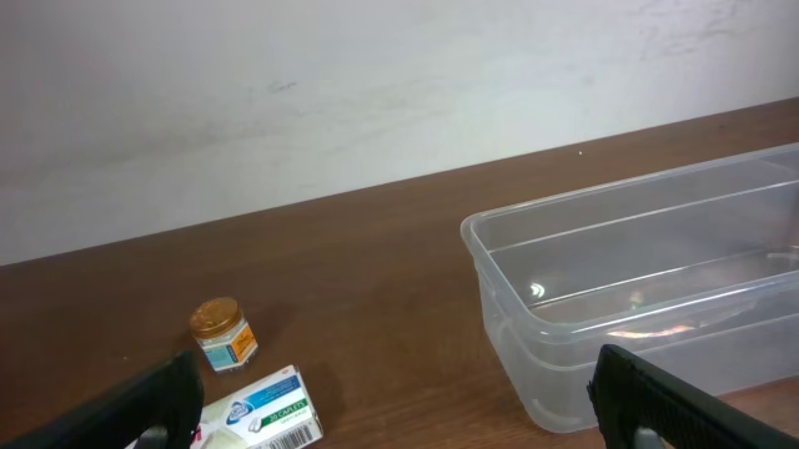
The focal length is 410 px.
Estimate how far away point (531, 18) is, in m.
0.56
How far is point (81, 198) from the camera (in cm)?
55.1
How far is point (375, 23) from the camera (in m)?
0.52
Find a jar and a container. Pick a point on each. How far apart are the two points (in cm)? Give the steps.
Jar: at (217, 323), depth ≈ 31.4 cm
Container: at (644, 263), depth ≈ 34.8 cm
Gap across the image ≈ 35.6 cm
Depth gap = 34.8 − 31.4 = 3.4 cm
Straight-line distance = √(gap across the image² + depth gap²) = √(35.6² + 3.4²) = 35.8 cm
